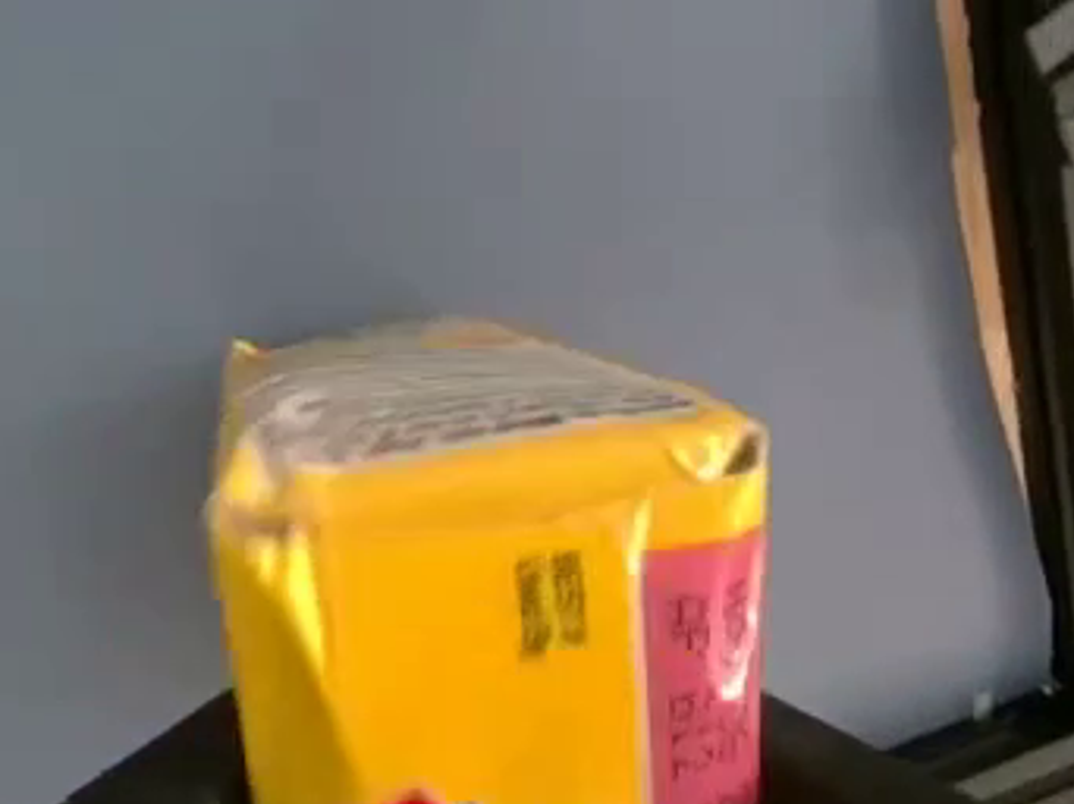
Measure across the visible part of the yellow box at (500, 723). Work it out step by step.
Real size ≈ 3.9 cm
Edges: (240, 723), (758, 723)
Size in pixels = 758 - 240 = 518 px
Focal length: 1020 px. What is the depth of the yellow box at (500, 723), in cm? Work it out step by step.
Depth = focal length × real size / size in pixels = 1020 × 3.9 / 518 = 7.7 cm
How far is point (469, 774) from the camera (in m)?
0.07
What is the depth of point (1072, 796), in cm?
22.9
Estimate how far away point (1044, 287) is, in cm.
19.9
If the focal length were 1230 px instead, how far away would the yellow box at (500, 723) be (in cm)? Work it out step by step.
Depth = focal length × real size / size in pixels = 1230 × 3.9 / 518 = 9.3 cm
